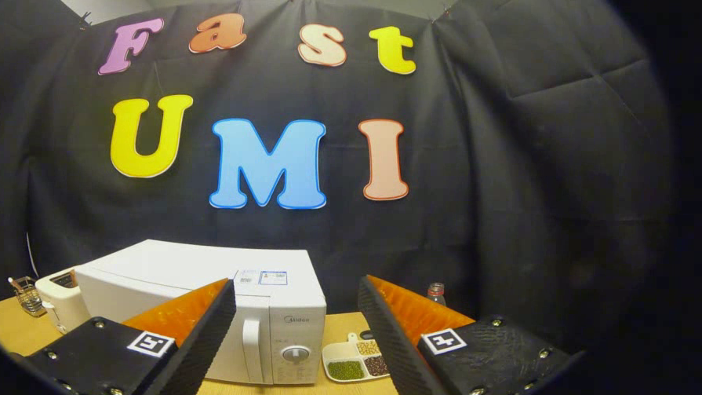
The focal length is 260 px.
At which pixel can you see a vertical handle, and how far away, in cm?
[253, 350], 24.2 cm

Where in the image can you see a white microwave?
(251,314)

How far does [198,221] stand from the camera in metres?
0.643

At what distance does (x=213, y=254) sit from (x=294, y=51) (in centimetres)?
77.8

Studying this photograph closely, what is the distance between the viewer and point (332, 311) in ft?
2.304

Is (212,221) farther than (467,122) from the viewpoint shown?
No

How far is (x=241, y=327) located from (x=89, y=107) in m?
0.993

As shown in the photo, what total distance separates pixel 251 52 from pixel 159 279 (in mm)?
831

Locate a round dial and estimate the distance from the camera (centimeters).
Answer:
(295, 354), 27.6 centimeters

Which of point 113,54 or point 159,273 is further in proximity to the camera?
point 113,54

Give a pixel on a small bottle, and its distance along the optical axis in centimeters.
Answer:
[435, 292], 38.6 centimeters

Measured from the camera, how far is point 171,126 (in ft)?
2.024

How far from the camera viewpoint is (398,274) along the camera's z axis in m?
0.761

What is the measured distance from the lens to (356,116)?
30.55 inches

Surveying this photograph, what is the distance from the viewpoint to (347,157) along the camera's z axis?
759 millimetres

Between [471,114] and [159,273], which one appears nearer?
[159,273]

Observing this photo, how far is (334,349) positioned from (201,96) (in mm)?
872

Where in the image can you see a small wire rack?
(25, 295)

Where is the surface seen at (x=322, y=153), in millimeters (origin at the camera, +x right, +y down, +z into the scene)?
(-81, -149, 747)

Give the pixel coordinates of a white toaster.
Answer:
(58, 293)

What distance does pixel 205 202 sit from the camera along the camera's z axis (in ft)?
2.136

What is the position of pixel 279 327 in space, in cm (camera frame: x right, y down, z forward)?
(-7.7, 18.5, 26.8)

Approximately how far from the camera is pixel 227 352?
0.254 metres
